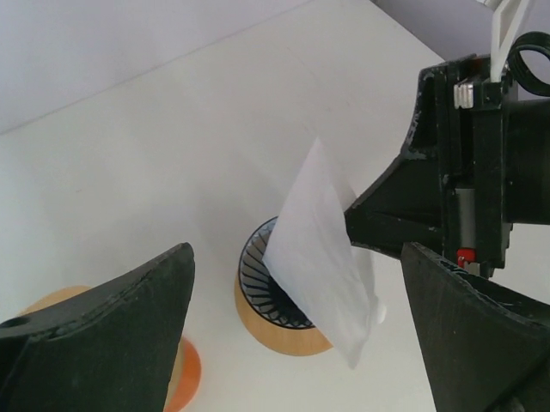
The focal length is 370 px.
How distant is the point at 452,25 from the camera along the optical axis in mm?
670

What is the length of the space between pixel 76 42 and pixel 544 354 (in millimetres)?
690

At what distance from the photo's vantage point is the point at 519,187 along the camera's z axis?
150 mm

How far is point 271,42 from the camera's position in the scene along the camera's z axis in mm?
710

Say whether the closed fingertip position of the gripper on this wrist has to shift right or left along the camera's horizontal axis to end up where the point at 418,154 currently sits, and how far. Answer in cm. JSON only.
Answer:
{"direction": "right", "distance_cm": 6.0}

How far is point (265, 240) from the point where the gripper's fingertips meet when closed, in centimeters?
16.0

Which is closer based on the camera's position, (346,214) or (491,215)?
(491,215)

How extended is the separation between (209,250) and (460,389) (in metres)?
0.45

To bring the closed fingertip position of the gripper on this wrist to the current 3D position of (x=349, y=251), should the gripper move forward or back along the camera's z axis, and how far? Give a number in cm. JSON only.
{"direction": "forward", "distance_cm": 8.0}

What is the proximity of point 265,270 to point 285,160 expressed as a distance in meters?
0.31

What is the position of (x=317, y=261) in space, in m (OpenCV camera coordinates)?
(0.028, 0.036, 0.240)

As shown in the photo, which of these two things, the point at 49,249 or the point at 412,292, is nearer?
the point at 412,292

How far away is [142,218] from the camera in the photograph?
1.792 ft

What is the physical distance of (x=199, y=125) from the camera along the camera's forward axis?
0.62 meters

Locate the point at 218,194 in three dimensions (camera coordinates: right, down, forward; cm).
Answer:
(-8.2, -1.7, 55.7)

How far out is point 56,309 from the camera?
8.7 cm

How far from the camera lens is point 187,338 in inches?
18.17

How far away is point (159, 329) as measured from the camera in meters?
0.12

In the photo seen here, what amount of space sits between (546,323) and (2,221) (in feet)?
2.17

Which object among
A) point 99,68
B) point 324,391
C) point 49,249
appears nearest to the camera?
point 324,391

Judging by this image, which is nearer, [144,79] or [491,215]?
[491,215]

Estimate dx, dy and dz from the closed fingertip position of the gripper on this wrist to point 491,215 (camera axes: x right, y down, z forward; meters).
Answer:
(0.083, -0.014, 0.002)

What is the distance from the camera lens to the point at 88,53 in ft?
1.99

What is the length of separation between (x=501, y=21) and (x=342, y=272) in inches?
6.22

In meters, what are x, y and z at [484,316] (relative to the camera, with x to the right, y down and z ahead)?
(0.047, 0.025, 0.080)

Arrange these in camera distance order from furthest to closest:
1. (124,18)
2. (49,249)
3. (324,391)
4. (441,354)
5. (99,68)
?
(99,68), (124,18), (49,249), (324,391), (441,354)

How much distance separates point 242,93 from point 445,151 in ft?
1.77
